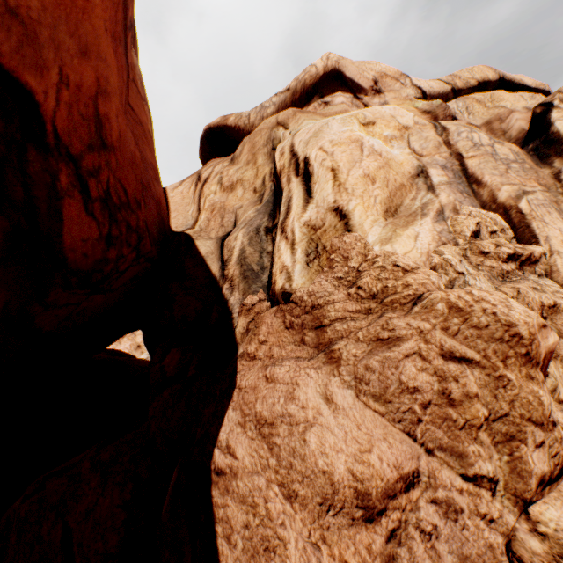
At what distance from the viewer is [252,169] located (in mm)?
8352

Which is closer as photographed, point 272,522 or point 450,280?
point 272,522

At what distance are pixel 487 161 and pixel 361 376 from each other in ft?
18.4

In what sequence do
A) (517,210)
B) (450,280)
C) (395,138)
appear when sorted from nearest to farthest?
1. (450,280)
2. (517,210)
3. (395,138)

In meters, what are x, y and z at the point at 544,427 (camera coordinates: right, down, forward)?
(2.40, 1.34, 2.57)

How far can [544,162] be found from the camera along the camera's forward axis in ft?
20.6

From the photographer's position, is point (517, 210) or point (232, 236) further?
point (232, 236)

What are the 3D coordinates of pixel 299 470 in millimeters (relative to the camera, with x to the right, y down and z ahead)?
(180, 1888, 2816)

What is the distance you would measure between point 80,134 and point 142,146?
2.31 m

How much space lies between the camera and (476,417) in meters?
2.70

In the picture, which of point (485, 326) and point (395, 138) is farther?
point (395, 138)

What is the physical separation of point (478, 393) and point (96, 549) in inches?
222

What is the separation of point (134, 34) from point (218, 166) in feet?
19.9

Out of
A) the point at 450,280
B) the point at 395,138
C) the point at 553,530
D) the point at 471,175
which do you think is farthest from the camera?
the point at 395,138

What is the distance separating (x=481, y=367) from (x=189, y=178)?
931 cm

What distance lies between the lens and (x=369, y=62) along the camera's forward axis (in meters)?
11.6

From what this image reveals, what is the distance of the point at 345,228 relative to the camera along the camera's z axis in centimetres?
471

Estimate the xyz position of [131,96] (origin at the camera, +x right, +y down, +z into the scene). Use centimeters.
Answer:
(-328, -405, 616)

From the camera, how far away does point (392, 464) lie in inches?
107

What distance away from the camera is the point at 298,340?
13.5ft

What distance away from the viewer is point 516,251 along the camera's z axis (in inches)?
166

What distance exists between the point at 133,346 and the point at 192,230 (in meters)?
23.3

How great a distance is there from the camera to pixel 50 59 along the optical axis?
321cm
